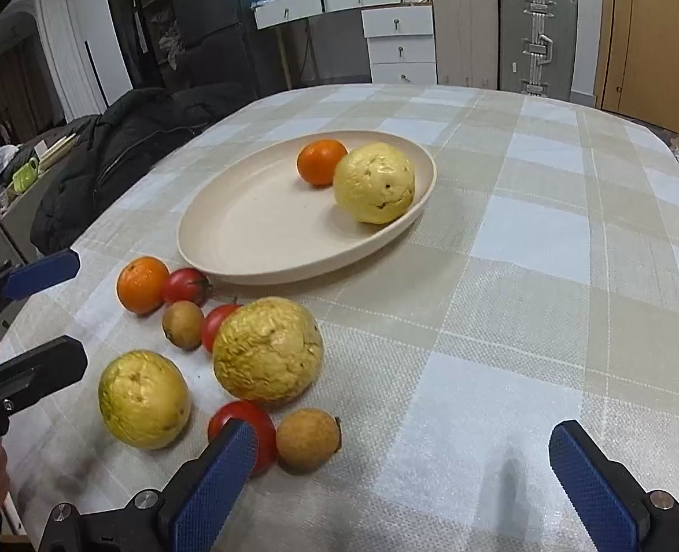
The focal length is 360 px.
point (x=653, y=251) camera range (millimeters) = 189
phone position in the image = Not in frame.
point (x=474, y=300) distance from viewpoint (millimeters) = 187
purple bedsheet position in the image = Not in view.
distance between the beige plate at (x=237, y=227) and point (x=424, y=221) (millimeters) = 148
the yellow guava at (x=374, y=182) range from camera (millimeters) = 217
